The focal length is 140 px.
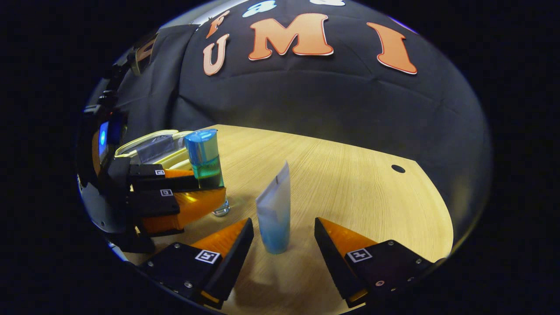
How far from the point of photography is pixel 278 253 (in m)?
0.151

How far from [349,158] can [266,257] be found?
1.284 ft

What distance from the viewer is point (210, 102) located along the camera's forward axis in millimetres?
711

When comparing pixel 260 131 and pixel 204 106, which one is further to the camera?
pixel 204 106

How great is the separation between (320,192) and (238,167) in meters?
0.220

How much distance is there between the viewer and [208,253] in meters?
0.066

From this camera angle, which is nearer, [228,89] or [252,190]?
[252,190]

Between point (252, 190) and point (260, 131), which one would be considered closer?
point (252, 190)

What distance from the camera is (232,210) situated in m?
0.225

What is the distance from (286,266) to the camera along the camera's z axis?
0.133 m

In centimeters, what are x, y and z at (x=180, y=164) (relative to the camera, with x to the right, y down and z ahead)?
(-19.9, 0.6, 22.0)

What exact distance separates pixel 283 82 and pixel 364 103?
32.2 cm

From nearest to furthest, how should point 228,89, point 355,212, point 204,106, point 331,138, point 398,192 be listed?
1. point 355,212
2. point 398,192
3. point 331,138
4. point 228,89
5. point 204,106

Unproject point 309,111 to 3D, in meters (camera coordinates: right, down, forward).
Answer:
(0.103, -0.223, 0.517)

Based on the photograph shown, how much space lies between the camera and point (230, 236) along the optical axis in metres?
0.106

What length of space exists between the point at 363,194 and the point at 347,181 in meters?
0.058

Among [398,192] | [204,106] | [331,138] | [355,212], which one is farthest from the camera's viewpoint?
[204,106]

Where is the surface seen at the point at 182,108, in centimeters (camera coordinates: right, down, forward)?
(-76.1, -45.5, 78.9)

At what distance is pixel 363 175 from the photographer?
1.073 ft

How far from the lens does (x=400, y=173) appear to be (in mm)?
324

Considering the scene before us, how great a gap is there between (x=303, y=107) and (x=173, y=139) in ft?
1.692

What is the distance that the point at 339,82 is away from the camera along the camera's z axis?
0.385 meters

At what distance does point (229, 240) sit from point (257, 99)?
0.629m
